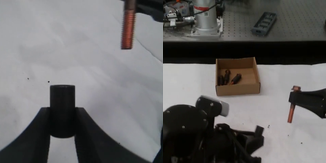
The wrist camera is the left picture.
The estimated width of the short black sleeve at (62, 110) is 1.7 cm.
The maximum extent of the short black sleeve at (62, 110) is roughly 3.3 cm.
